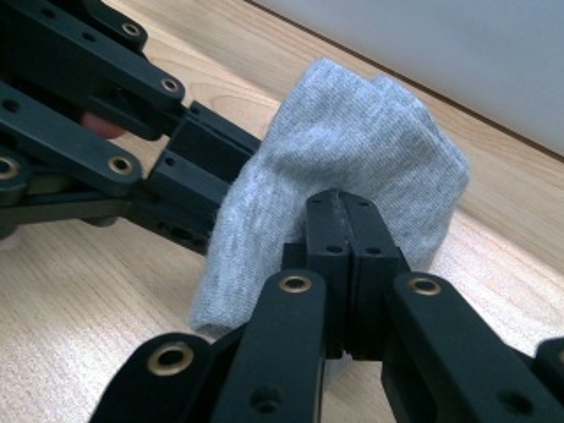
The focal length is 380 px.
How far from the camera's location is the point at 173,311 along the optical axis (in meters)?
0.123

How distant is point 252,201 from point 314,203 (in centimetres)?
1.4

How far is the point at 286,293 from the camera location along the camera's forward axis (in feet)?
0.203

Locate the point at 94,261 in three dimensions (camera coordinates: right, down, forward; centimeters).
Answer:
(-6.4, 1.7, 13.5)

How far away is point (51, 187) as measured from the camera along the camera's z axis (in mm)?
83

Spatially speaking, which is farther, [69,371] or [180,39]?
[180,39]

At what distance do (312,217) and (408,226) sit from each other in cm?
2.7

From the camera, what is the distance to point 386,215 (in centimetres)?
9.2

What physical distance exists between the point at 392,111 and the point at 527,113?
83mm

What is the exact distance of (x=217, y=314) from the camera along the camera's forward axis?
7.4cm

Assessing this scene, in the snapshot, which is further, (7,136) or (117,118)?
(117,118)

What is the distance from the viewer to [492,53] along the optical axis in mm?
127

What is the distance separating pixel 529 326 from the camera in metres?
0.109

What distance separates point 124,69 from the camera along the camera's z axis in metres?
0.108

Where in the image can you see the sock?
(355, 133)

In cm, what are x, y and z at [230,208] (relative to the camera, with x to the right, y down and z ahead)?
(-1.1, -0.1, 8.4)

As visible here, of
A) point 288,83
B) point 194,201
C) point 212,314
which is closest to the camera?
point 212,314
